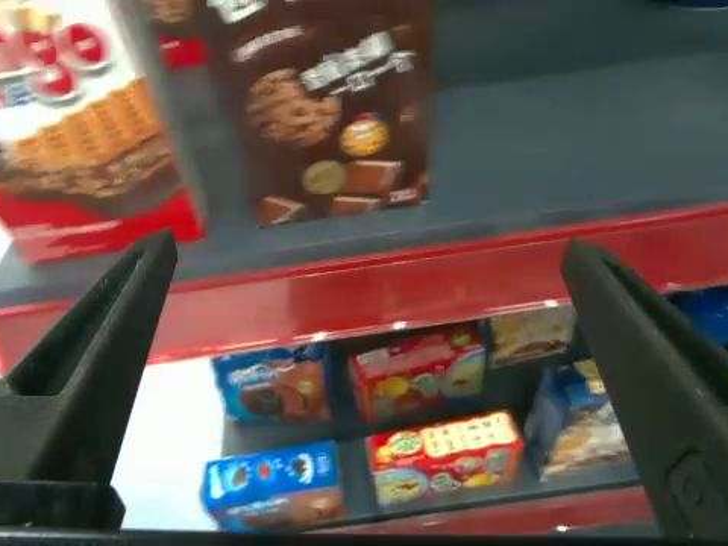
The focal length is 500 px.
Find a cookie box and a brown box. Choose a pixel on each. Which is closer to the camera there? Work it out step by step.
Cookie box: pixel (452, 455), depth ~ 49.0 cm
Brown box: pixel (320, 61), depth ~ 19.7 cm
Comparison: 19.7 < 49.0
Closer to the camera: brown box
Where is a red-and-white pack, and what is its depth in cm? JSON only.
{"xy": [20, 65], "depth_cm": 18.7}
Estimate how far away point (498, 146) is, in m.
0.29
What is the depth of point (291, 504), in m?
0.49
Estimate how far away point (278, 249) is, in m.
0.25
